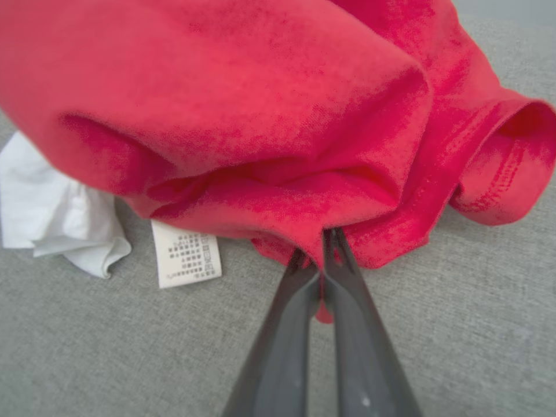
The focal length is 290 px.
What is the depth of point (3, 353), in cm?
13.2
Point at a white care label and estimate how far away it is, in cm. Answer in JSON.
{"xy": [186, 260], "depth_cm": 12.4}
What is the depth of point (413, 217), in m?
0.113
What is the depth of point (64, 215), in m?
0.115
